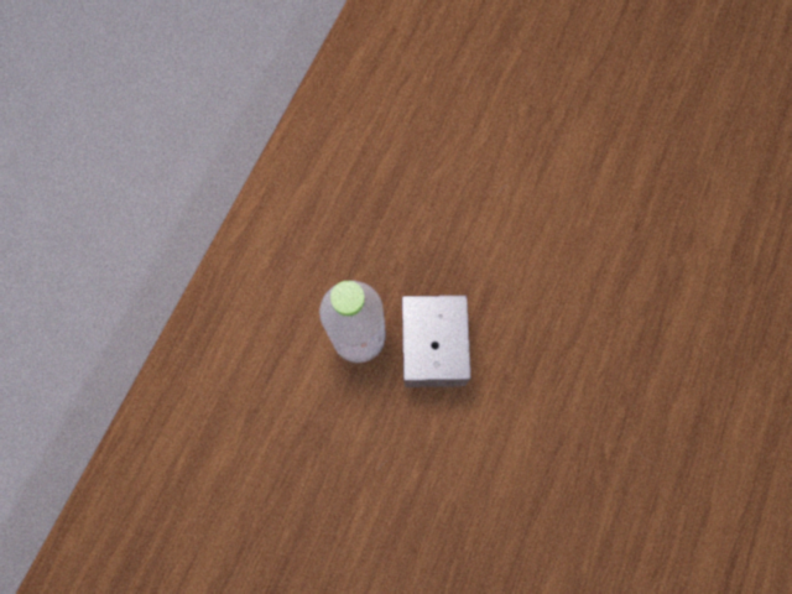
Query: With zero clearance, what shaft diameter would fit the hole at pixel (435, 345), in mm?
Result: around 10 millimeters
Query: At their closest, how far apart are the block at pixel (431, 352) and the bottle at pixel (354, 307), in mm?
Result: around 21 millimeters
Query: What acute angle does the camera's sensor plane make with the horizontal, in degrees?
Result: around 16 deg
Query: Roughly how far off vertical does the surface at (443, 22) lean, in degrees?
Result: around 90 deg
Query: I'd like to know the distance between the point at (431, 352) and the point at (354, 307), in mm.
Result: around 134 millimeters
